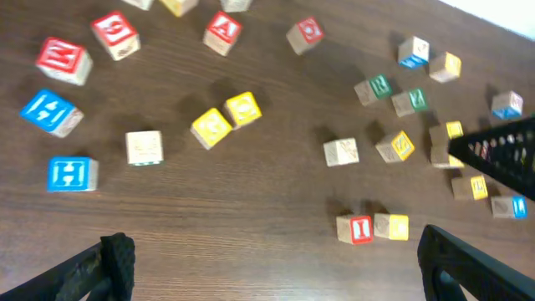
In a left-right flipped copy of this picture, which side would the yellow cube at (211, 126) be on relative to the blue cube at (48, 111), right or left?
left
Which way should the gripper drift, left or right, to steer clear of the blue cube at (48, 111)?
right
